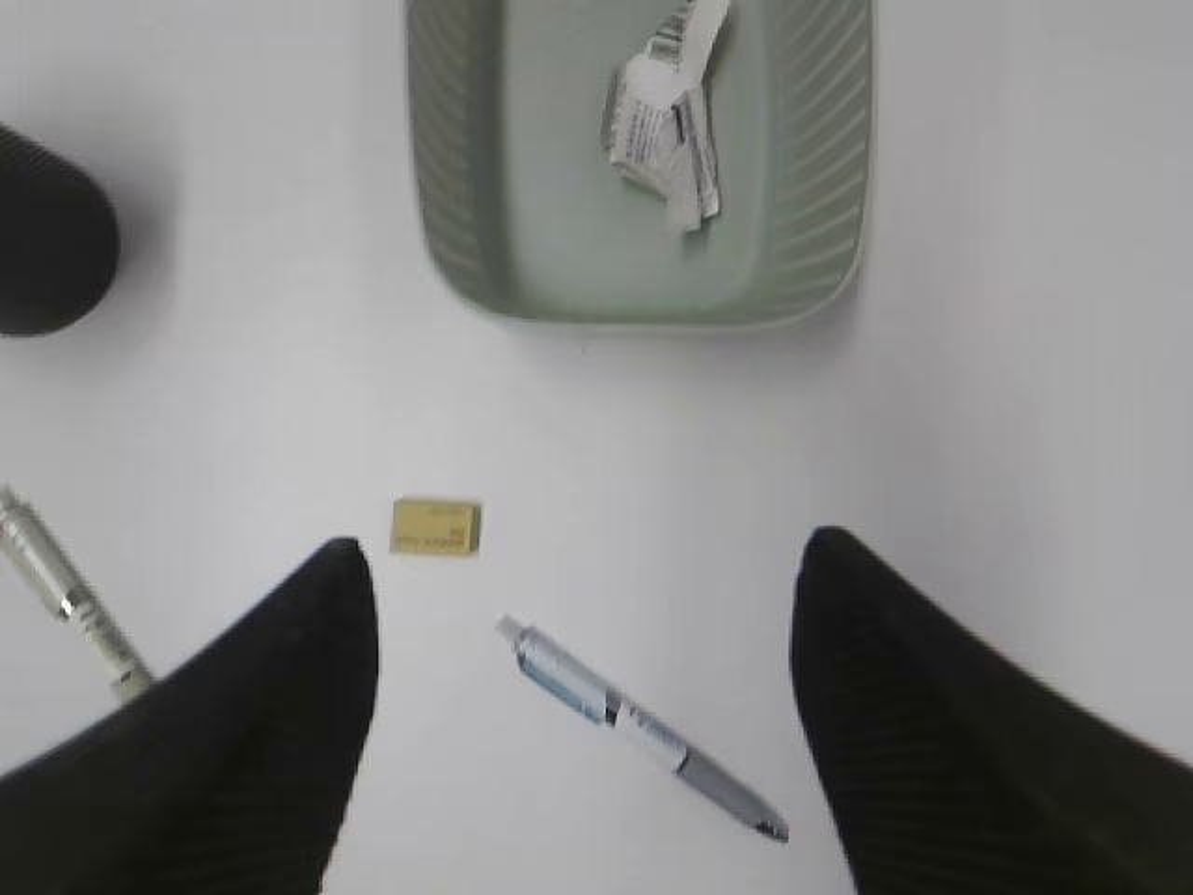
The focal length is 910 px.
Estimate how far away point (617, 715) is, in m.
0.376
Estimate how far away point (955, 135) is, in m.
0.389
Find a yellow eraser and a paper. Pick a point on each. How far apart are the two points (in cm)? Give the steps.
Yellow eraser: at (429, 526), depth ≈ 36.7 cm
Paper: at (657, 135), depth ≈ 37.5 cm
Difference in the image plane ≈ 18.4 cm
Depth difference = 37.5 - 36.7 = 0.8 cm
Distance = √(difference in the image plane² + depth difference²) = √(18.4² + 0.8²) = 18.4 cm
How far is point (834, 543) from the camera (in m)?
0.114
